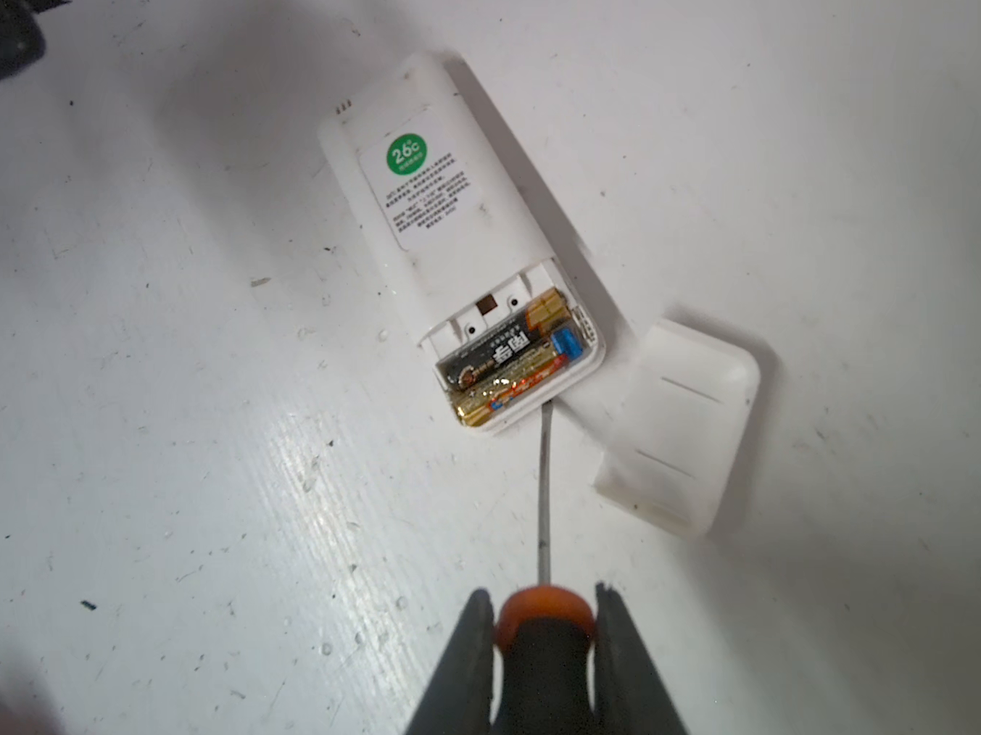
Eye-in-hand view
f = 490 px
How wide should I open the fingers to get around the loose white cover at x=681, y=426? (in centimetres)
3.7 cm.
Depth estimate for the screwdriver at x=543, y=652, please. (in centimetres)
7.4 cm.
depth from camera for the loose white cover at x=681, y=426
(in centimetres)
15.1 cm.
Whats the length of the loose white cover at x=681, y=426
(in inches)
2.2 in.
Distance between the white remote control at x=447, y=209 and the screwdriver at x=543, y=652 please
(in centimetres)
12.5 cm.
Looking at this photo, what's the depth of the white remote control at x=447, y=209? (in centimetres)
16.1 cm.
